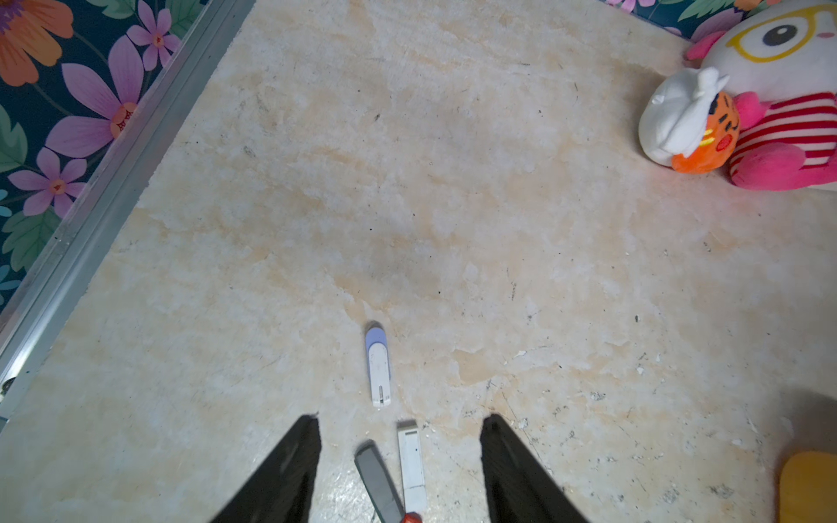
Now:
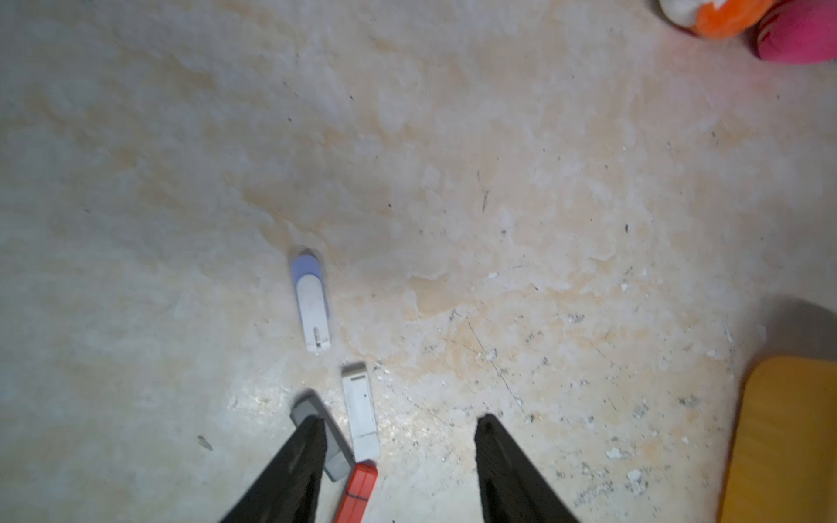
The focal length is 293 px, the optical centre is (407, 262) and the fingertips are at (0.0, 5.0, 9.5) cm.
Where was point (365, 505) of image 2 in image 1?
out of view
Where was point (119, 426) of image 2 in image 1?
[225, 455]
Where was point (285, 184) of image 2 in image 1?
[364, 274]
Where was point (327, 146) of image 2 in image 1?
[395, 247]
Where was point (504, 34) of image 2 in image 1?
[524, 171]
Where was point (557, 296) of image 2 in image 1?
[579, 374]
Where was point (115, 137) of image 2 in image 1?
[257, 239]
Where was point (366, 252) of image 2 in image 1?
[420, 327]
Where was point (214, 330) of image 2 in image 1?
[303, 382]
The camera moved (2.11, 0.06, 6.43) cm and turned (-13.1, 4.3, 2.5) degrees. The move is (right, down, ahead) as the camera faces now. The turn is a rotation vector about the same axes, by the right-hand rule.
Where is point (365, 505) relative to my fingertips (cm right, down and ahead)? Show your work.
Match in image 1: out of view, so can't triangulate
Depth ≈ 19.7 cm
Right of the camera ≈ -2.8 cm
Down from the camera ≈ 15.4 cm
Offset = (right, down, depth) − fingertips = (-2.8, 15.4, 19.7) − (0.0, 5.0, 9.5) = (-2.8, 10.4, 10.2) cm
Would closing now pinch that exact spot? no
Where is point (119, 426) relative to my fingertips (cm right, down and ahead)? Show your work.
Match in image 1: (225, 455)
Lens distortion: small
With the camera's turn undone = (225, 455) rotated by (13.1, -4.3, -2.5) degrees = (224, 384)
Disparity in x = 224 − 119 = 105 px
Pixels from centre = 224 − 407 = -183 px
Depth = (focal length × move right − pixels from centre × move ahead) ÷ disparity = (293 × 2.11 − (-183) × 6.43) ÷ 105 = (618.23 − (-1176.69)) ÷ 105 = 1794.92 ÷ 105 = 17.1 cm
Right of the camera ≈ -16.9 cm
Down from the camera ≈ 9.0 cm
Offset = (right, down, depth) − fingertips = (-16.9, 9.0, 17.1) − (0.0, 5.0, 9.5) = (-16.9, 4.0, 7.6) cm
Would closing now pinch that exact spot? no
